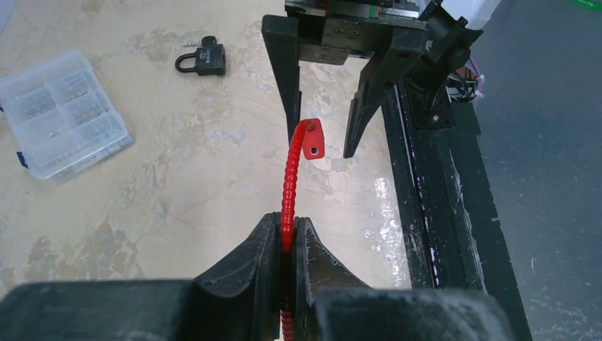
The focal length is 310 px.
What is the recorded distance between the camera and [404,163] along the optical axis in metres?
0.497

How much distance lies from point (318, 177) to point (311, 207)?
51 millimetres

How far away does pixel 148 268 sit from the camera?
0.420m

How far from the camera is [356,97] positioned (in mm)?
239

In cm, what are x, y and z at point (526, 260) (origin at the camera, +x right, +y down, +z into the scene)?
(31.6, 12.7, 43.3)

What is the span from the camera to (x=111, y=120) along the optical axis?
467mm

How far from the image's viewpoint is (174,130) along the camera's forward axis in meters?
0.507

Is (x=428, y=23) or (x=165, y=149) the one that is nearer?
(x=428, y=23)

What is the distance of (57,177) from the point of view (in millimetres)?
454

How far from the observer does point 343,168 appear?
0.490 meters

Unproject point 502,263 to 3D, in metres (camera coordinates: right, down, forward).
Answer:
(0.281, 0.130, 0.431)

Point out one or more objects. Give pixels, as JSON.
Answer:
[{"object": "red cable", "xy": [287, 185]}]

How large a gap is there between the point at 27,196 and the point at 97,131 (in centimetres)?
14.3

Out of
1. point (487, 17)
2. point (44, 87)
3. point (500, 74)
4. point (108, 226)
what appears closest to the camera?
point (487, 17)

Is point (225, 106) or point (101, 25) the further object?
point (101, 25)

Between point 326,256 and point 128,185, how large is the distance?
46.6 cm

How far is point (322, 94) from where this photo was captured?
1.786 ft

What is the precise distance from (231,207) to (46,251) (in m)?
0.262
